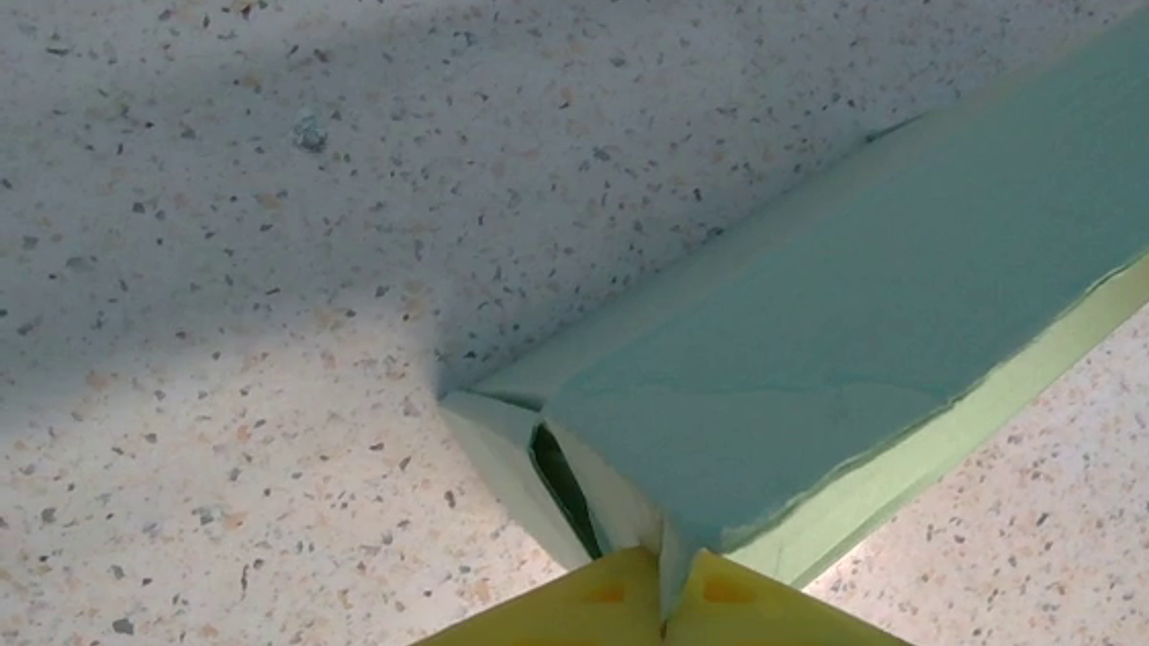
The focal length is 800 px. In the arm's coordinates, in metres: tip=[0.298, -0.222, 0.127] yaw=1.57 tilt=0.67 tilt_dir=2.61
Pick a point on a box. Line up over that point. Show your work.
Box: at (900, 303)
Where the gripper would land: (531, 501)
Gap right in the image ≈ 0.030 m
Gap up in the image ≈ 0.035 m
Image right, in the arm's axes = (cos(yaw), sin(yaw)) = (cos(1.57), sin(1.57)) = (0.001, 1.000)
Image up, in the arm's axes = (-sin(yaw), cos(yaw)) = (-1.000, 0.001)
Move = gap right × image right + gap up × image up = 0.030 × (0.001, 1.000) + 0.035 × (-1.000, 0.001) = (-0.035, 0.030) m
New position = tip + move = (0.298, -0.222) + (-0.035, 0.030) = (0.263, -0.192) m
Distance to move = √((-0.035)² + 0.030²) = 0.046 m
Lined up to begin with (within 0.02 m)? 0.046 ≥ 0.02, so no
